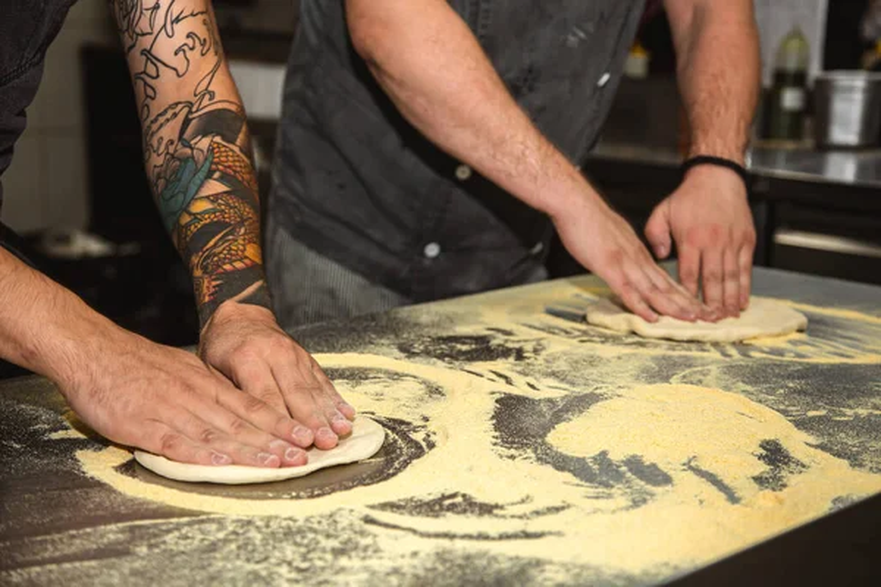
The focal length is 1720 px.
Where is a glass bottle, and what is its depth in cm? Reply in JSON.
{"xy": [789, 88], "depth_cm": 364.0}
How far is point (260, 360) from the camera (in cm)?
168.4
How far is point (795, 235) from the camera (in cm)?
303.0
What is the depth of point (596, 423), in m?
1.668
